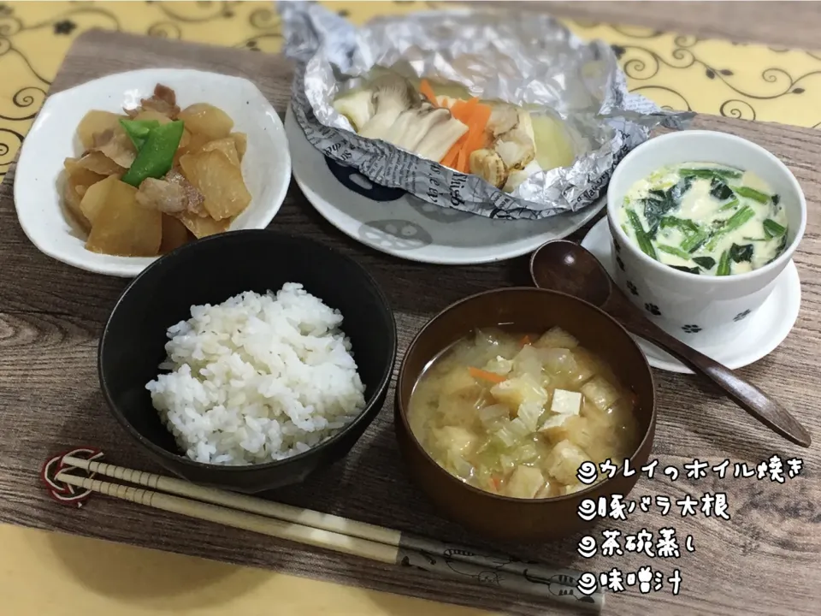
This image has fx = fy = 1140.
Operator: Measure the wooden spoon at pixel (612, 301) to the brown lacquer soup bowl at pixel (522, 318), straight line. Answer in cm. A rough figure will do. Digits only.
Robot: 5
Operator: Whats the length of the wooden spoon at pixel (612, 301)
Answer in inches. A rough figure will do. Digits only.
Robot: 6
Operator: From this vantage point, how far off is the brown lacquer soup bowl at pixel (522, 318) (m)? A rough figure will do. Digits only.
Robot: 0.48
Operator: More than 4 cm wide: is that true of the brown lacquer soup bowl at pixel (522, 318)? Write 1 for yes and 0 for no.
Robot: 1
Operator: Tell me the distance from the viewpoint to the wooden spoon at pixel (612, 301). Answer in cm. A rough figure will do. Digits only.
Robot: 51
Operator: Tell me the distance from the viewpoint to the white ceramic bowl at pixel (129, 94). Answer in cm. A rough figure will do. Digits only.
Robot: 58
